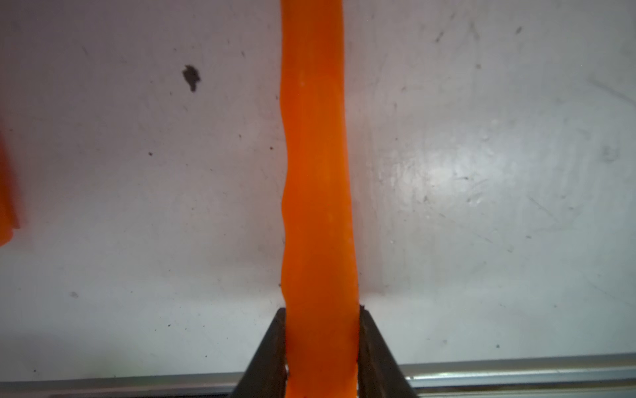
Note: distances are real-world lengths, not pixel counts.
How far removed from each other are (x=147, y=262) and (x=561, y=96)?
182 mm

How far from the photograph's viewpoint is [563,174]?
0.260 feet

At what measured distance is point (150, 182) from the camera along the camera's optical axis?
9.6 cm

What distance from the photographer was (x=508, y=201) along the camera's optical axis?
8.5 centimetres

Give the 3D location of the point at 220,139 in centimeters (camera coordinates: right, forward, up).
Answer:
(-3.8, 8.6, 2.0)

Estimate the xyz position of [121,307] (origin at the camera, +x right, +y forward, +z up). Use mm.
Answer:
(-115, 130, -61)

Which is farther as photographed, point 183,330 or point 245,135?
point 183,330

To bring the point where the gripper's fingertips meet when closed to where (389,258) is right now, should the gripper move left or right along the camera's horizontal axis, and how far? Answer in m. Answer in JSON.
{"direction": "right", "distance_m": 0.032}

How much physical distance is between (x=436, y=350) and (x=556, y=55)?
0.13 metres

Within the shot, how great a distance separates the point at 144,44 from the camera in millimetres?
76

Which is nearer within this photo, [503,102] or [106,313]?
[503,102]

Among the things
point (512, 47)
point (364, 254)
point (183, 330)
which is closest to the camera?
point (512, 47)

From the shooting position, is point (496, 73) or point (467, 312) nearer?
point (496, 73)

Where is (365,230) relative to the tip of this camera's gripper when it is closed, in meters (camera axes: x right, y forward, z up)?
(0.020, 0.000, 0.037)

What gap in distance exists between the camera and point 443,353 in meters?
0.12

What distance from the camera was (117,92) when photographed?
83mm

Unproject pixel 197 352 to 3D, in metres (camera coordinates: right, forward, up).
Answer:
(-0.076, 0.140, -0.092)

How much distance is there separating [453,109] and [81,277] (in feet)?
0.64

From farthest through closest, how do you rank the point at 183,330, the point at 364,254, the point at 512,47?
the point at 183,330
the point at 364,254
the point at 512,47

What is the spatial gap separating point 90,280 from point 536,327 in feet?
0.76

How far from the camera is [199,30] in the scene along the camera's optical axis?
0.07 metres

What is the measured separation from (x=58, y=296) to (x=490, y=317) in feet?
0.78

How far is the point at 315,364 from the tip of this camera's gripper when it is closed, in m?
0.02

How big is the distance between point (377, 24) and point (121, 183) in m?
0.12

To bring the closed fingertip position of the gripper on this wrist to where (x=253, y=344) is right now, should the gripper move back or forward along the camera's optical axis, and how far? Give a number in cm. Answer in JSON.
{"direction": "forward", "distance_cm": 3.6}

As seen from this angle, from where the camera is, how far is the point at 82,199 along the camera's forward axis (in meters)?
0.10

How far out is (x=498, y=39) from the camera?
0.07m
